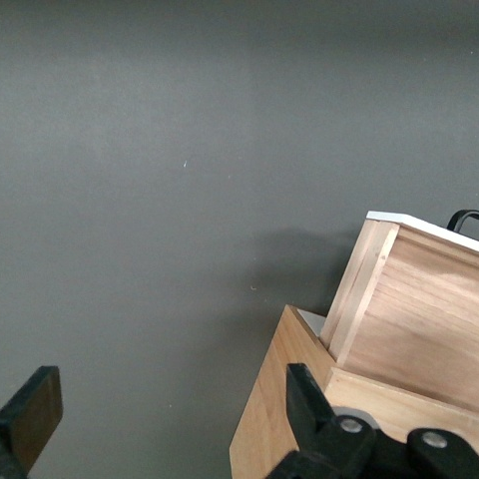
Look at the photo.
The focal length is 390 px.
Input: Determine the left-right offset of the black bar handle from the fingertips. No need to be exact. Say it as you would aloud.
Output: Right by two hundred eighty-one millimetres.
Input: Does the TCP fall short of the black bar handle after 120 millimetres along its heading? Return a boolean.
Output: True
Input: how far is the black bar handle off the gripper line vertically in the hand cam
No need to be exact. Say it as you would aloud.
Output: Up by sixty millimetres.
